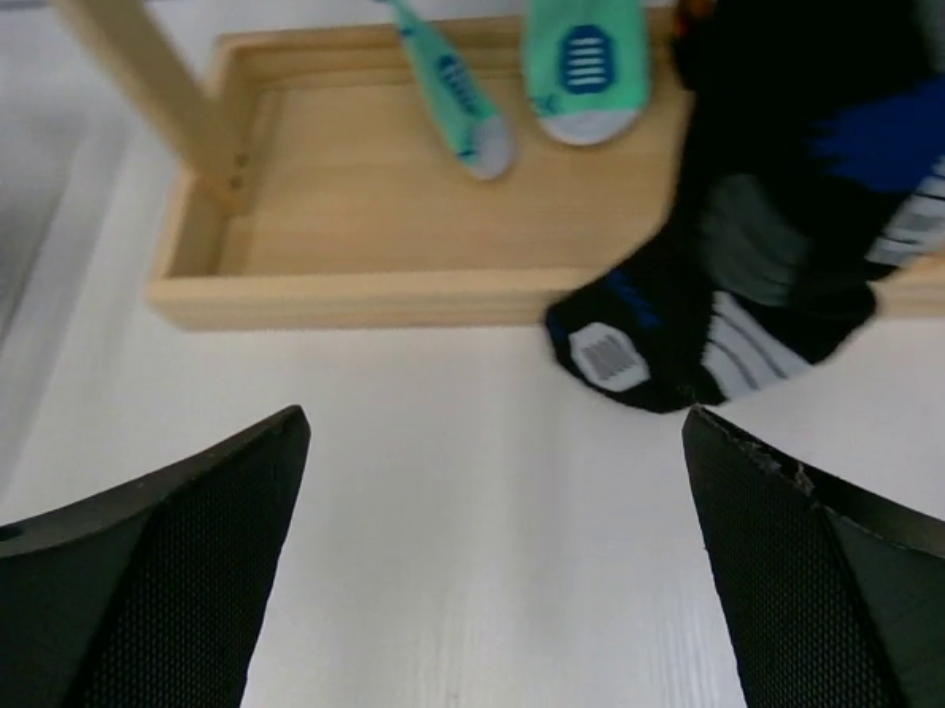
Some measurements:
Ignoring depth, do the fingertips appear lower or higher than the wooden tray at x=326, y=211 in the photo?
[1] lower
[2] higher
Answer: 1
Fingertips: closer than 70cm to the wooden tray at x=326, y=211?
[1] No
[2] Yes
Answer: 2
